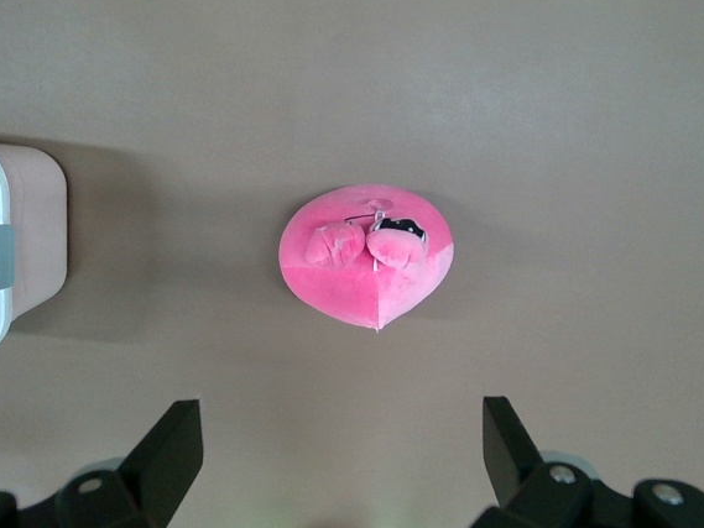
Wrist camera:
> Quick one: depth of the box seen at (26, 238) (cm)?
50.8 centimeters.
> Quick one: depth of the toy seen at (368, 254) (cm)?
44.2 centimeters.
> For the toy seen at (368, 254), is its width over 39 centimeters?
No.
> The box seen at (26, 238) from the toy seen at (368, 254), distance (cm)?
37.3 centimeters.
